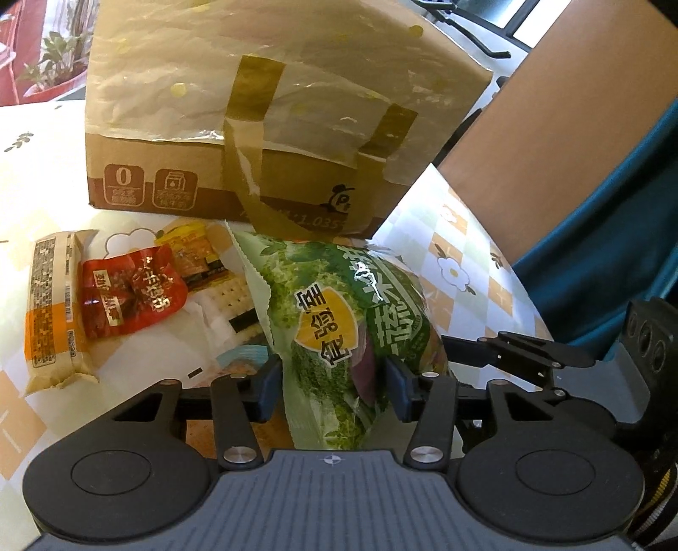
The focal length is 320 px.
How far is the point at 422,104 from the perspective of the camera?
0.204m

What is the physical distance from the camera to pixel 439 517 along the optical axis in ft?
0.132

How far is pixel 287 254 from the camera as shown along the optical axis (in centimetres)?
13.8

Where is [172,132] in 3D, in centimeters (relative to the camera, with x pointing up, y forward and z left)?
(10.4, 17.6, 11.1)

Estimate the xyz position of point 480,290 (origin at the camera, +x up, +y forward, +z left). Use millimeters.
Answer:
(-7, 383, -189)

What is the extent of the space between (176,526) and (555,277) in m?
0.583

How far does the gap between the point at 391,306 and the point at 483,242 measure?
421mm

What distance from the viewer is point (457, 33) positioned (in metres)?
1.089

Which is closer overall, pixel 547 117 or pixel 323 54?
pixel 323 54

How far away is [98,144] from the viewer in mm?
163

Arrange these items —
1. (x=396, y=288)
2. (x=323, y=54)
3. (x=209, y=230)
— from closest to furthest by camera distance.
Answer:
1. (x=396, y=288)
2. (x=323, y=54)
3. (x=209, y=230)

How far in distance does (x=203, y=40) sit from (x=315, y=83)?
80 mm

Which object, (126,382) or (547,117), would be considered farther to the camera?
(547,117)

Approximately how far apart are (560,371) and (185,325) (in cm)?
22.8

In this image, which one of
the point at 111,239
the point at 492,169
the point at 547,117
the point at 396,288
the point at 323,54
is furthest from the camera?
the point at 492,169

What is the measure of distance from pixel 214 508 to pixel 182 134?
0.214 m

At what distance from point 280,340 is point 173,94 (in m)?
0.169

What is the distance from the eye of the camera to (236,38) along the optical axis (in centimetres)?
13.9

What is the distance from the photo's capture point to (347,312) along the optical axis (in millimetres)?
123

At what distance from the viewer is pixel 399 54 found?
170 mm

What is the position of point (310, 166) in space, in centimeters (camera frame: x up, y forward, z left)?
(9.0, 22.8, 1.9)

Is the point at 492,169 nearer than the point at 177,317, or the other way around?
the point at 177,317

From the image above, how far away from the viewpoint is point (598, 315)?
404 mm
